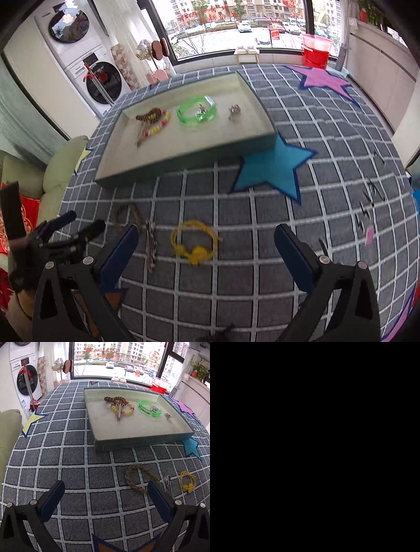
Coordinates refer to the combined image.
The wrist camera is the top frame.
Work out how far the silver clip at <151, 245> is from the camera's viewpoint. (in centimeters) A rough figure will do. 18
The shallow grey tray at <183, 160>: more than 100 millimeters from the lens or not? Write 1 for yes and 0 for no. 1
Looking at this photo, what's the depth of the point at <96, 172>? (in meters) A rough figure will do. 0.23
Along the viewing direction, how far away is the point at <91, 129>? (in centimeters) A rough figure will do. 89
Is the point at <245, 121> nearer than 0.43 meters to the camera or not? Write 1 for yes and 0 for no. 1
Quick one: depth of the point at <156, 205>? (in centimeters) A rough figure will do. 21
